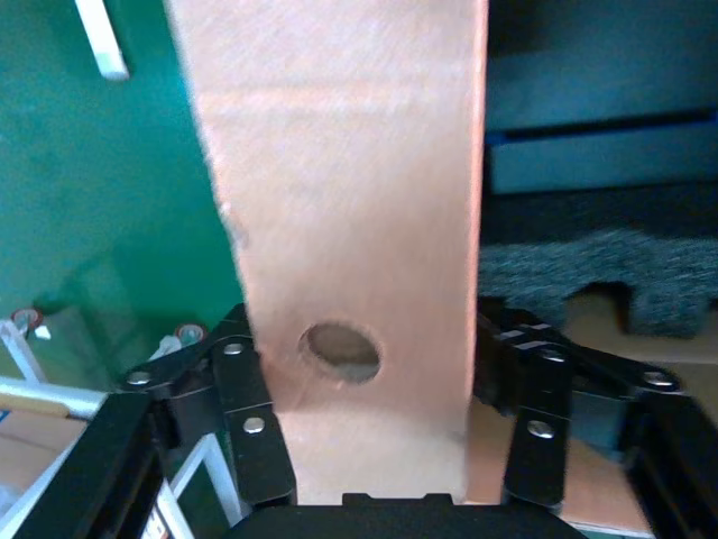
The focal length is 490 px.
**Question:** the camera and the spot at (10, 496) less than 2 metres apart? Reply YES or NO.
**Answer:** YES.

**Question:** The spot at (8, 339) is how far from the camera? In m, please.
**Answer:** I'd say 1.090 metres.

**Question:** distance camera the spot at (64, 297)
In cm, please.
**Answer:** It's about 112.7 centimetres away.

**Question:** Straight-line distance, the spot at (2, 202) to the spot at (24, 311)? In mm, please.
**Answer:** Around 303 millimetres, point to point.

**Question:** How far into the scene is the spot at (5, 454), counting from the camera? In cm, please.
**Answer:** About 85.8 centimetres from the camera.

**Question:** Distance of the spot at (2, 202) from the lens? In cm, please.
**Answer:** Maybe 99.4 centimetres.

